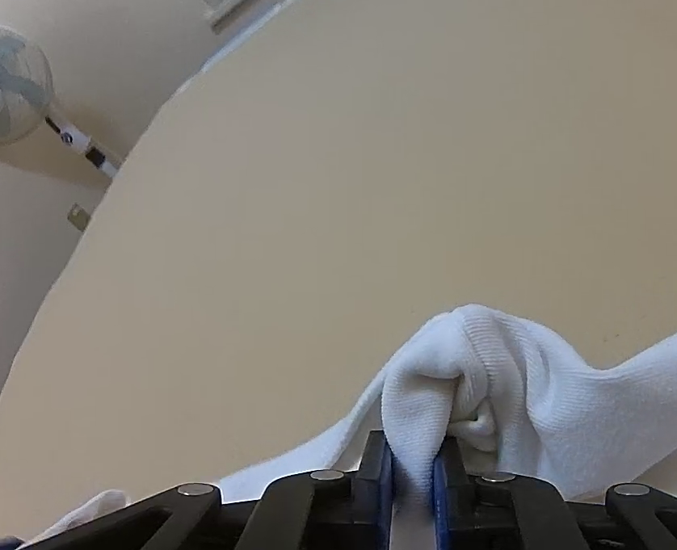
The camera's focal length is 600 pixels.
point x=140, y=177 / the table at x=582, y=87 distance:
80.8 cm.
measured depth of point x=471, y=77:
42.4 cm.
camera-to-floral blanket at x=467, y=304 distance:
Can't see any floral blanket.
